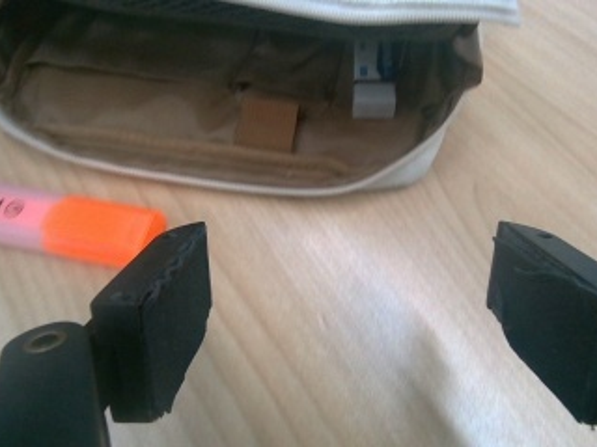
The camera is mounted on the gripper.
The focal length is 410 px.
The spot at (146, 181) vs the spot at (103, 349), which is nearer the lens? Answer in a sentence. Answer: I'd say the spot at (103, 349).
What depth does the camera see the spot at (325, 285) at? (Unit: m) Answer in a sentence. Answer: That's 0.152 m.
How far back from the lens is the spot at (194, 47)? (Unit: m) Tell me briefly. Answer: 0.200 m.
I want to know how far the spot at (226, 90) is from the camera. (Unit: m) Answer in a sentence. Answer: Its depth is about 0.187 m.
Along the viewing direction, how far away is the spot at (234, 304)? (Unit: m) Answer in a sentence. Answer: It's 0.152 m away.
Find the depth of the spot at (441, 94). (Unit: m) Tell me briefly. Answer: Close to 0.169 m.
